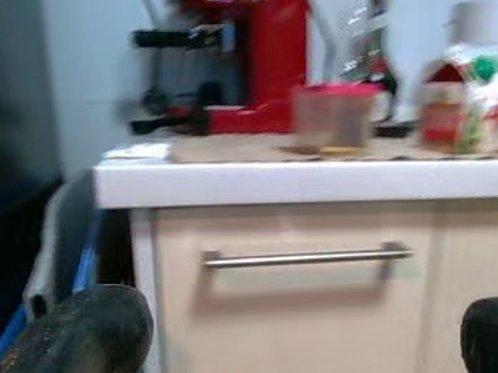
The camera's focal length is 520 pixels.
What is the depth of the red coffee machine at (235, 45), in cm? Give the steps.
Real size ~ 26.7 cm
Edge pixels: (138, 45), (306, 45)
Size in the image = 306 - 138 = 168 px
Distance from the camera = focal length * real size / size in the image = 520 * 26.7 / 168 = 82.6 cm
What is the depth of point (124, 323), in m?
0.09
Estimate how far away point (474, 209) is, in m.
0.53
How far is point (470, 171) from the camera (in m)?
0.50
